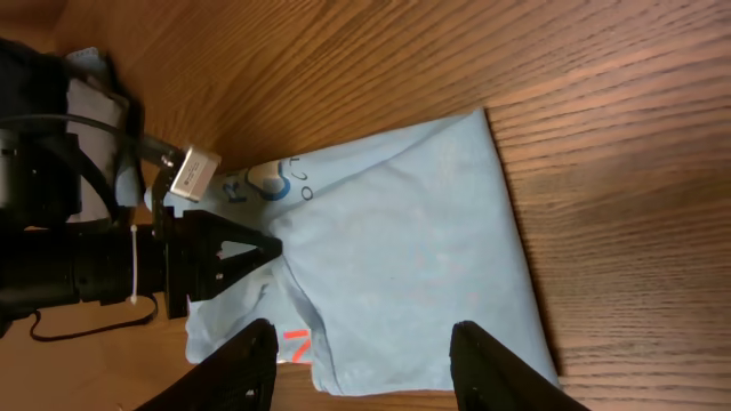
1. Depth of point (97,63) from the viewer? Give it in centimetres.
about 52 cm
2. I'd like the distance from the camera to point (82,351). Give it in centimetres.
about 82 cm
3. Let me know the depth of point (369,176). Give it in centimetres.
about 30 cm
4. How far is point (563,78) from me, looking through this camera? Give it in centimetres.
about 21 cm
